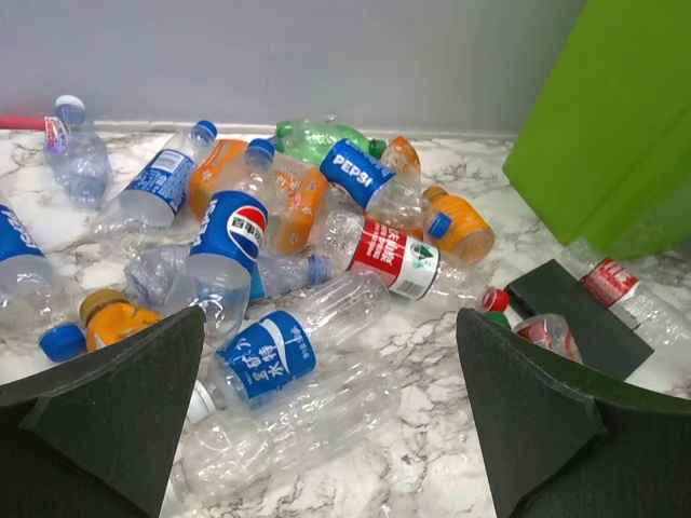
If the gripper closed right now aiming at the bottle near (143, 210), on which side of the bottle near (143, 210), from the camera's view, would the gripper close, left or right? Answer: right
Sliding the camera sideways to centre the bottle near (143, 210), which way should it move, left or right? Answer: left
